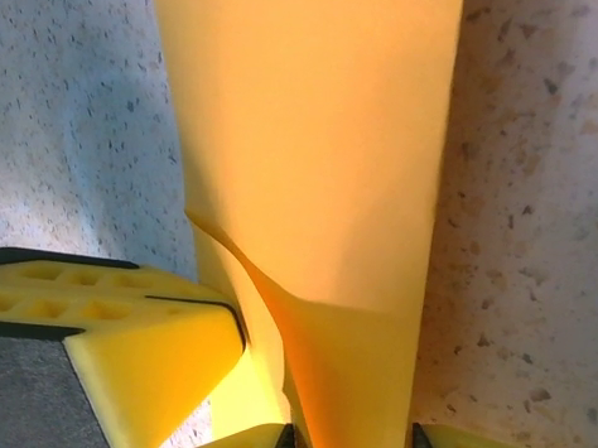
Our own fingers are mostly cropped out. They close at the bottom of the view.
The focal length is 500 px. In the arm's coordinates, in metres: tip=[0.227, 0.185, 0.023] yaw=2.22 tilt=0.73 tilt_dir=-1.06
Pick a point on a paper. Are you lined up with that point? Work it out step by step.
Paper: pixel (318, 145)
Where the gripper would land, going straight down: (386, 419)
Error right in the picture ≈ -0.017 m
Error up in the picture ≈ 0.053 m
Picture right, in the arm's axes = (cos(yaw), sin(yaw)) = (cos(2.22), sin(2.22)) = (-0.605, 0.797)
Picture up, in the arm's axes = (-sin(yaw), cos(yaw)) = (-0.797, -0.605)
Move = error right · picture right + error up · picture up = -0.017 · (-0.605, 0.797) + 0.053 · (-0.797, -0.605) = (-0.032, -0.046) m
Goal = tip + move = (0.227, 0.185) + (-0.032, -0.046) = (0.195, 0.139) m
Length of the move = √((-0.032)² + (-0.046)²) = 0.056 m
Lined up (within 0.02 m)? 0.056 ≥ 0.02, so no
